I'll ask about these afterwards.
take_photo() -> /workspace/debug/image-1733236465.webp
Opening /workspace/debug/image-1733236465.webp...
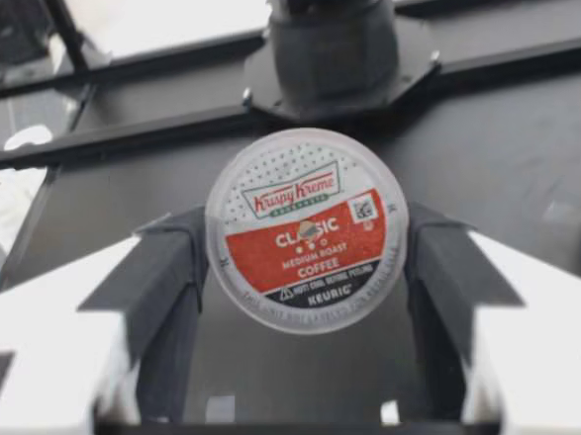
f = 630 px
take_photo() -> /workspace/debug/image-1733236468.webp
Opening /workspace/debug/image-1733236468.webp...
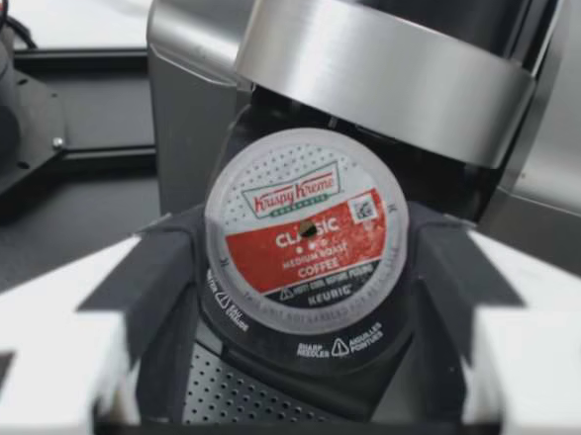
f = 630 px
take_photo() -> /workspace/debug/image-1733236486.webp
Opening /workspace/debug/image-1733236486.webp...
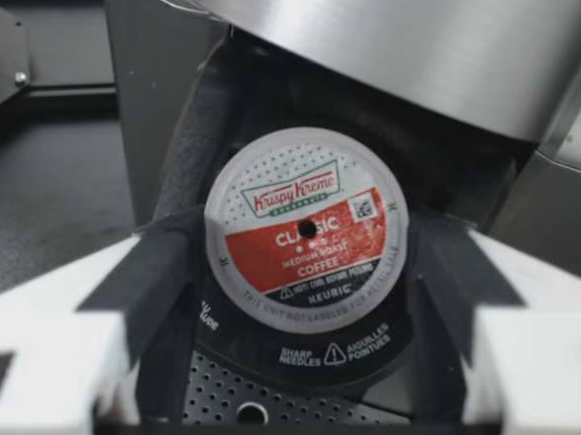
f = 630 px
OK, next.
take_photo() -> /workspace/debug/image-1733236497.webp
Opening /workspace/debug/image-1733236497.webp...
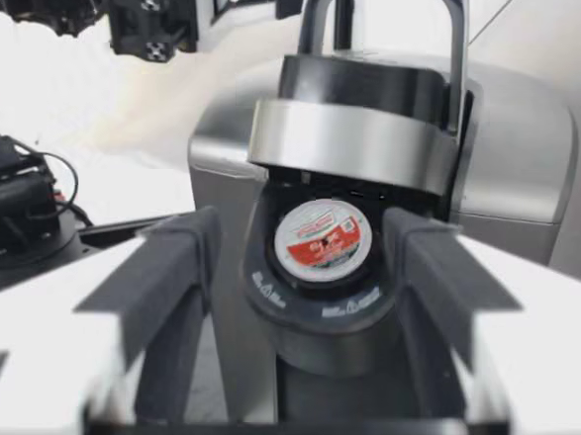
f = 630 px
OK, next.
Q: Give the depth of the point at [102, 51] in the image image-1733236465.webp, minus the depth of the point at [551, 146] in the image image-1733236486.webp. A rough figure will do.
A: 635 mm
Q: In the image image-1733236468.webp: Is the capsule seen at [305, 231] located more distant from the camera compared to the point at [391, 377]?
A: Nope
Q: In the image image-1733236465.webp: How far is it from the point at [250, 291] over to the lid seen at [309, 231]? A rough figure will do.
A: 16 mm
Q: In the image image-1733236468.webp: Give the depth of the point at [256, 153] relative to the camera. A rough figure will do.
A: 117 mm
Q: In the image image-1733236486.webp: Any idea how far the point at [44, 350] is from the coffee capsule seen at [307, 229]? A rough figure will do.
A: 62 mm
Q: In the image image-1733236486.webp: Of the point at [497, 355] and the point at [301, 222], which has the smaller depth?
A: The point at [497, 355]
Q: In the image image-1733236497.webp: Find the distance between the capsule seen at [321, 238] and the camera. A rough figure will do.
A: 304 mm
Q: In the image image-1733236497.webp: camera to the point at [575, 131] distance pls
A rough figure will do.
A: 391 mm
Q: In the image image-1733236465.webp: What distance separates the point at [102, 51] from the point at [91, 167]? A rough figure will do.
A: 254 mm
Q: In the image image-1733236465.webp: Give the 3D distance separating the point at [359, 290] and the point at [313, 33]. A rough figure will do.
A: 489 mm
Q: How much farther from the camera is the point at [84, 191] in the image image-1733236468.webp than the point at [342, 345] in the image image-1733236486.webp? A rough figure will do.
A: 459 mm
